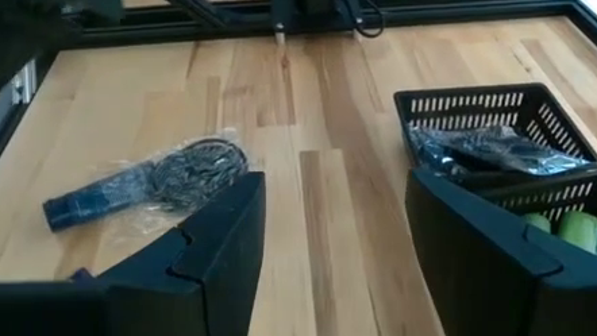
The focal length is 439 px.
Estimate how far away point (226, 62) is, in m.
0.570
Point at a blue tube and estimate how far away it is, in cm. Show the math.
Position in the image: (143, 182)
Edges: (52, 230), (246, 157)
Size in the image = √((246 − 52)² + (230 − 157)²) = 207 px
Actual size ≈ 18.1 cm
Depth = focal length × actual size ÷ size in the image = 439 × 18.1 ÷ 207 = 38.4 cm
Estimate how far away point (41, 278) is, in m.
0.364
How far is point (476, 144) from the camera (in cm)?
38.4
